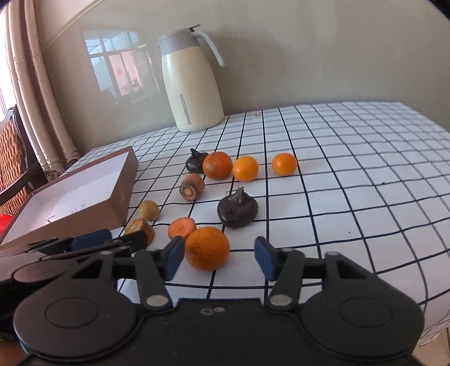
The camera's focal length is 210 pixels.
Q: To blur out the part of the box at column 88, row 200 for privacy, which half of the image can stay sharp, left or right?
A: right
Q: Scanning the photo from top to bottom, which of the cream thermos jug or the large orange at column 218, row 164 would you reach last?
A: the large orange
